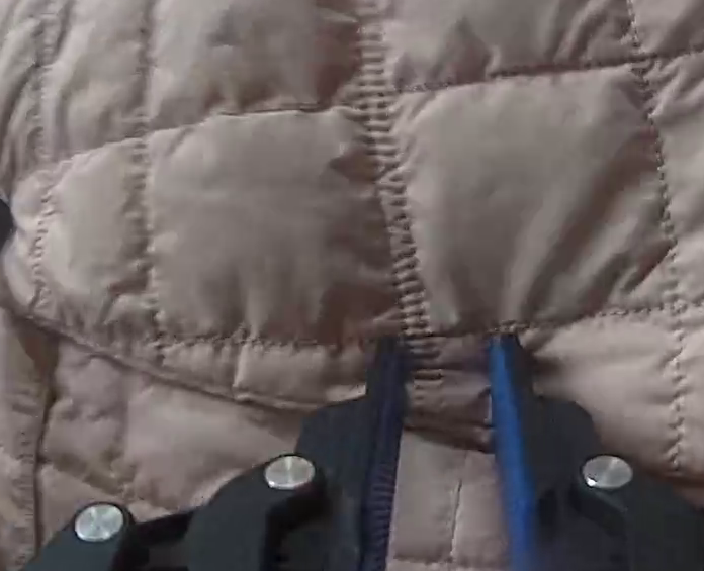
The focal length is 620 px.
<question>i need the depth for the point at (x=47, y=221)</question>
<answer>About 18.2 cm</answer>
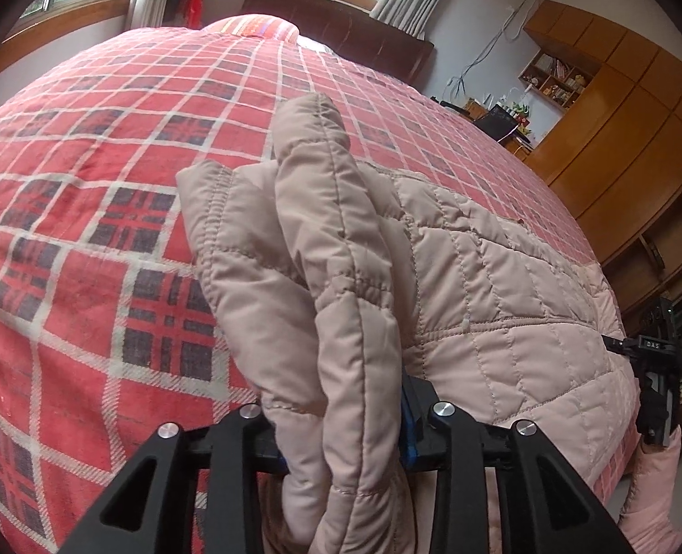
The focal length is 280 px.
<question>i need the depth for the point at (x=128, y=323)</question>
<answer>About 9.2 cm</answer>
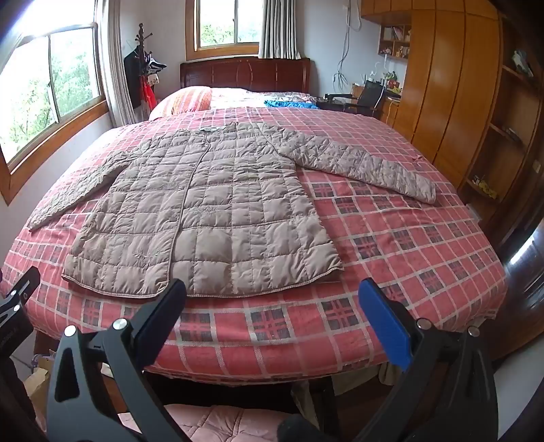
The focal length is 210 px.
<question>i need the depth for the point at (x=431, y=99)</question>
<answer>About 119.2 cm</answer>
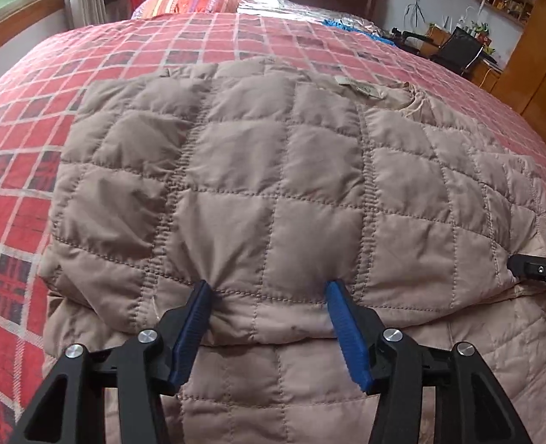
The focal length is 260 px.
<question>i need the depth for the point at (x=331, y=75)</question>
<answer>About 28.1 cm</answer>
